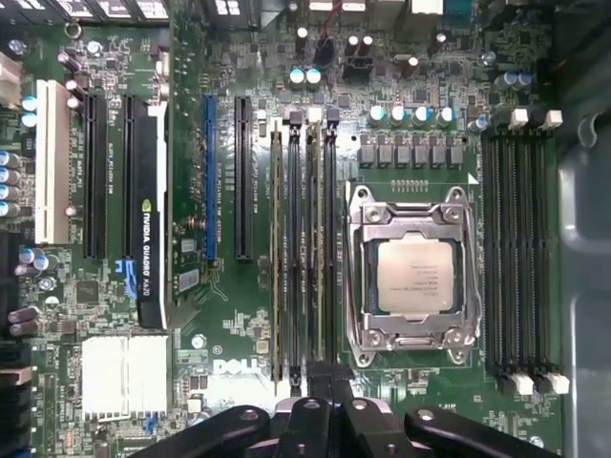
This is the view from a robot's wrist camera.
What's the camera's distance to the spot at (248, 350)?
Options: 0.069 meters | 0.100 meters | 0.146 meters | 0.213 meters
0.213 meters
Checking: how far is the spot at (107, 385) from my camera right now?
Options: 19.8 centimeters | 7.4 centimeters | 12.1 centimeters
19.8 centimeters
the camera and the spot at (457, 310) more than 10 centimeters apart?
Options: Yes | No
Yes
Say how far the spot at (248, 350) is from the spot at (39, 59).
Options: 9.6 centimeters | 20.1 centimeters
20.1 centimeters
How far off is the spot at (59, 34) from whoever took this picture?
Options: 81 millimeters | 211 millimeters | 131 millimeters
211 millimeters
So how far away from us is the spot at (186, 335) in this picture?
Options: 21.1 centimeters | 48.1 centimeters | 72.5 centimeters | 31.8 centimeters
21.1 centimeters
